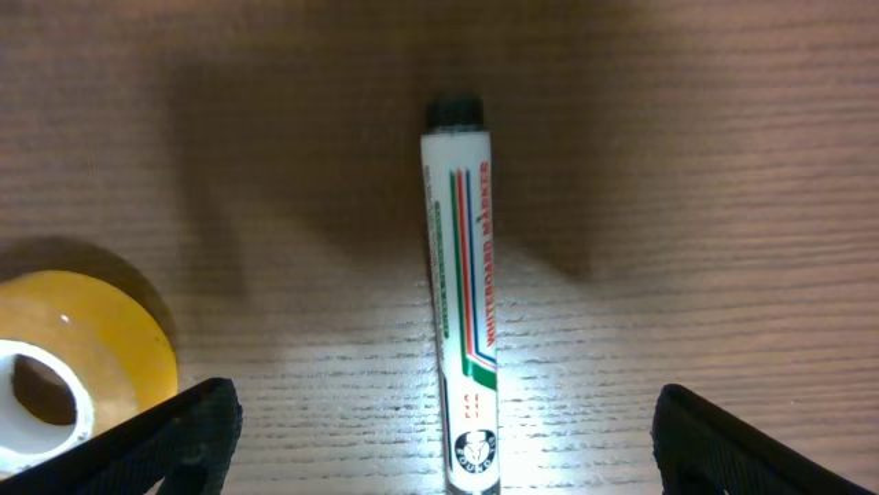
Prompt: tcp to the marker @ (456, 145) along the approach axis, how far
In inches, please.
Response: ~1.0 inches

Prompt: How far do the arm's fingertips sit from the yellowish tape roll @ (74, 325) in inches?
Response: ~3.3 inches

Prompt: Give the two-axis move, ignoring depth, that centers the gripper on the marker @ (456, 145). In inches, please.
Response: Right: 0.1 inches and up: 2.0 inches

